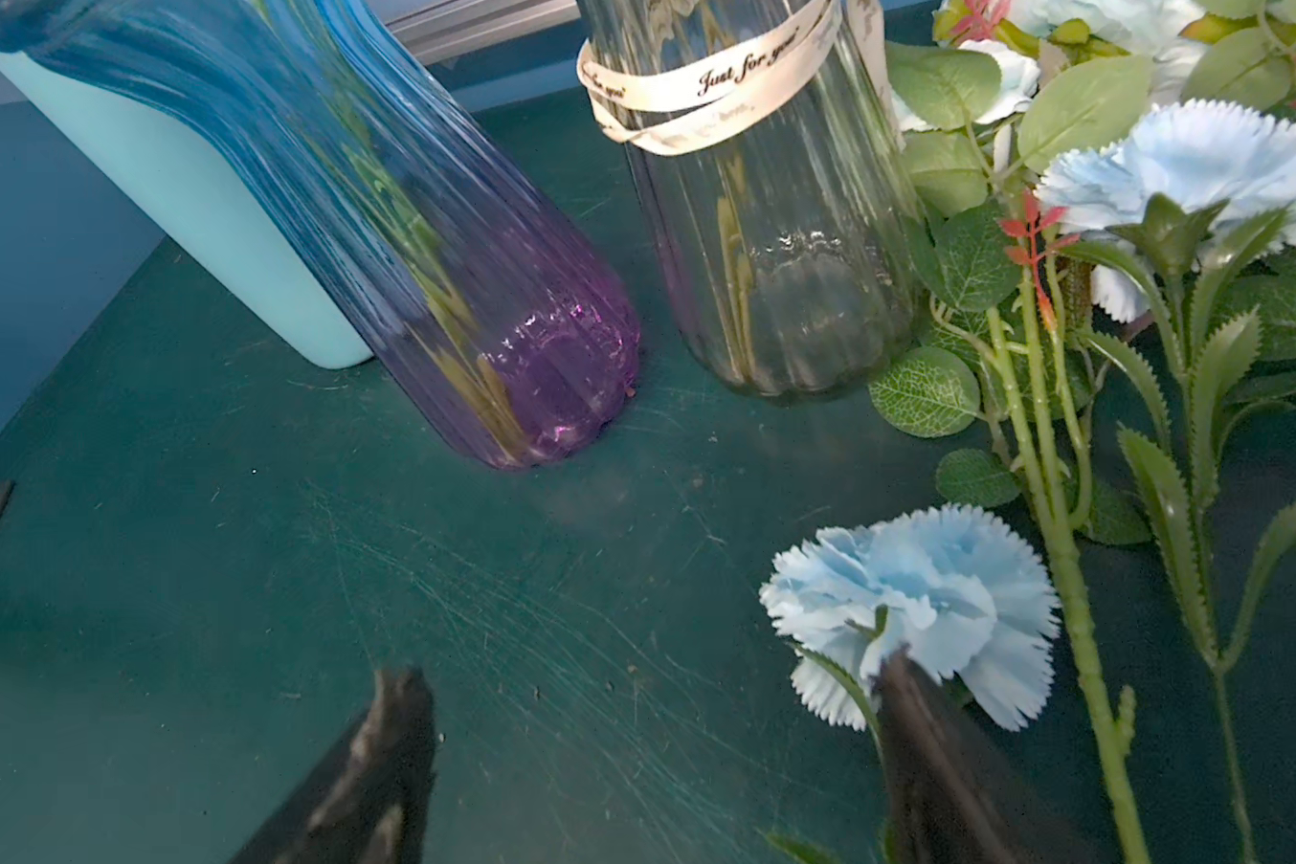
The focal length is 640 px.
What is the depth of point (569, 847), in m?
0.21
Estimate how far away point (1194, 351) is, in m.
0.20
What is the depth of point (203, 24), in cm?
16.3
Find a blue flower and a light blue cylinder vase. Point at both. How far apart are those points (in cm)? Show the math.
Blue flower: pixel (942, 567), depth ≈ 16.4 cm
Light blue cylinder vase: pixel (145, 149), depth ≈ 29.6 cm
Gap in the image plane ≈ 33.5 cm
Depth gap = 29.6 − 16.4 = 13.2 cm
Distance = √(gap in the image plane² + depth gap²) = √(33.5² + 13.2²) = 36.0 cm
